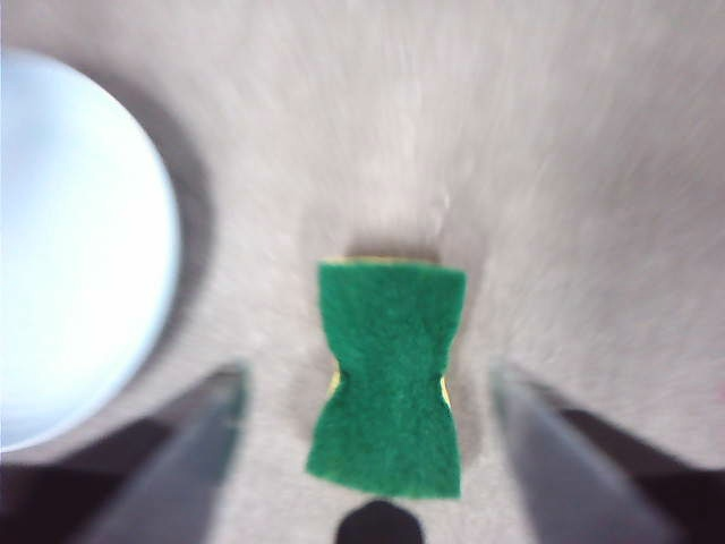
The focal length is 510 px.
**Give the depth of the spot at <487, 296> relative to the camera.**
25.1 centimeters.

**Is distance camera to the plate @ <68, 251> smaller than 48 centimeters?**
Yes.

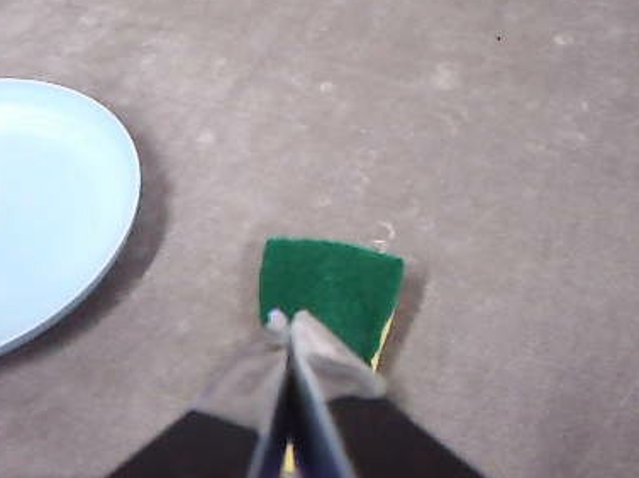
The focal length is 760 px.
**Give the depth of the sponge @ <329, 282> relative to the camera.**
34.6 centimeters.

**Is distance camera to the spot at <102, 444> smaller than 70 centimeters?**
Yes.

